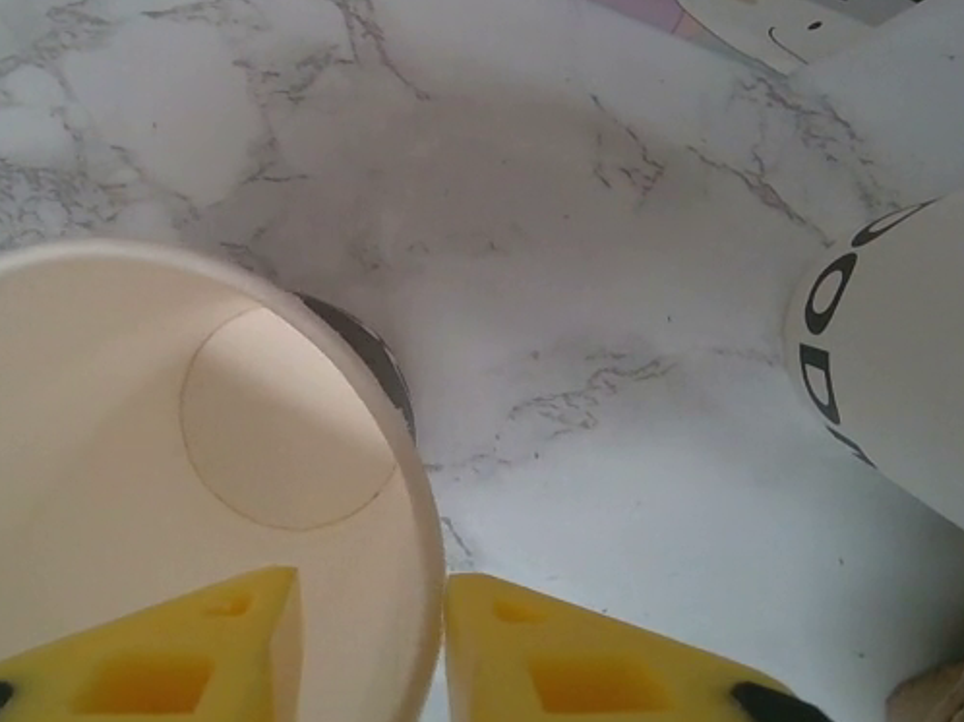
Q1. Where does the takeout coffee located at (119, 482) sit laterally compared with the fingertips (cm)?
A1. Left by 5.6 cm.

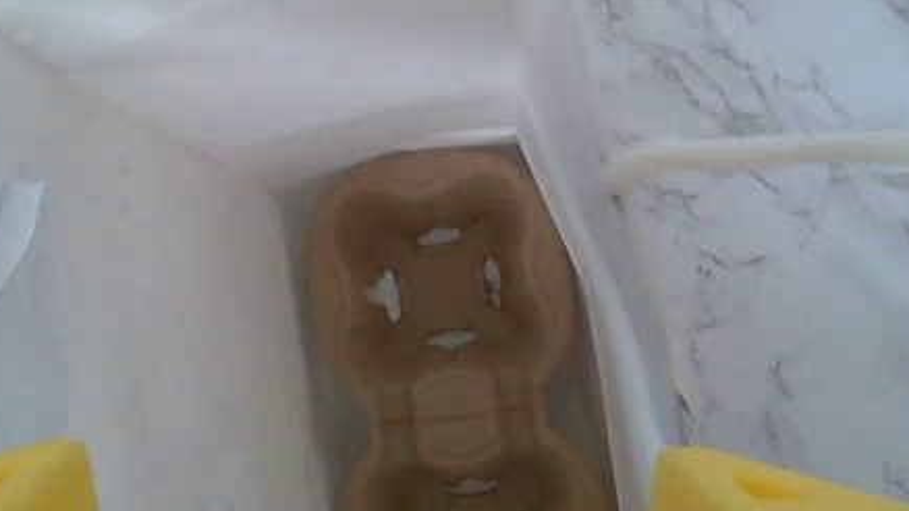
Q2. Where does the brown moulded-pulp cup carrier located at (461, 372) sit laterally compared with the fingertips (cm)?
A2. Right by 3.5 cm.

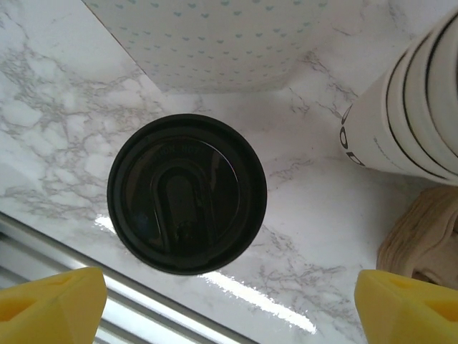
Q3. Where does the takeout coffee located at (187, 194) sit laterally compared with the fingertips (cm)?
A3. Left by 2.2 cm.

